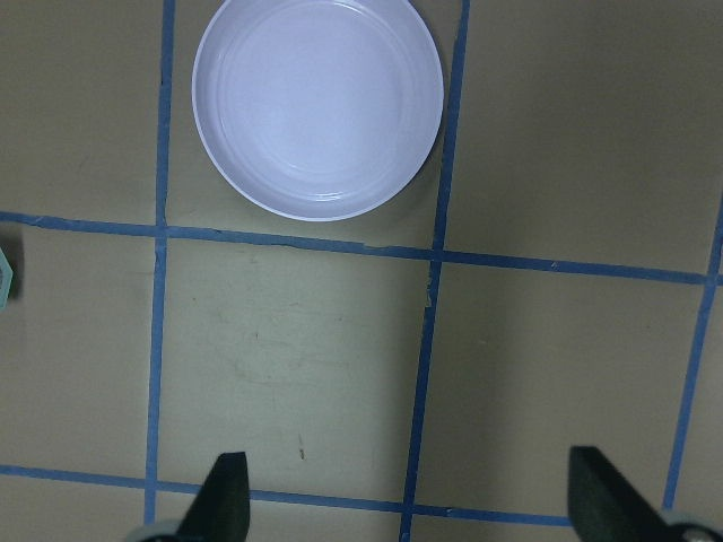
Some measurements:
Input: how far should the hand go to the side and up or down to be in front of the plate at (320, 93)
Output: 2.0 in left and 7.0 in up to line up with the plate at (320, 93).
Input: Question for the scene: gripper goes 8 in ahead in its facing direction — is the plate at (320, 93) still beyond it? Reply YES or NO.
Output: YES
